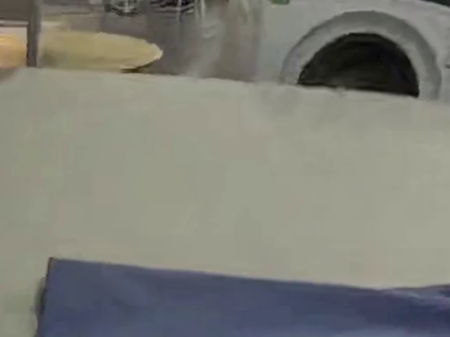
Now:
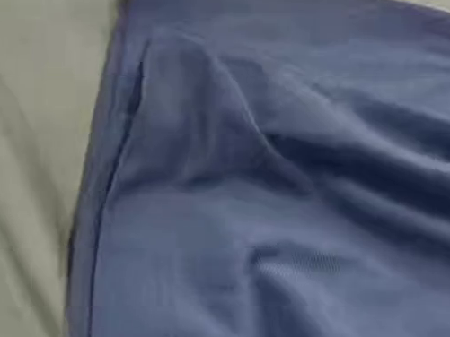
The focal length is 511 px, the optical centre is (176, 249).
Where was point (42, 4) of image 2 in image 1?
out of view
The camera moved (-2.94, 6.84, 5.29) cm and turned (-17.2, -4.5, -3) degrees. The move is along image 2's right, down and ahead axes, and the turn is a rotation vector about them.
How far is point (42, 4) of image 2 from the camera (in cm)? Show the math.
Same point in image 1: out of view, so can't triangulate
Depth ~ 24.3 cm
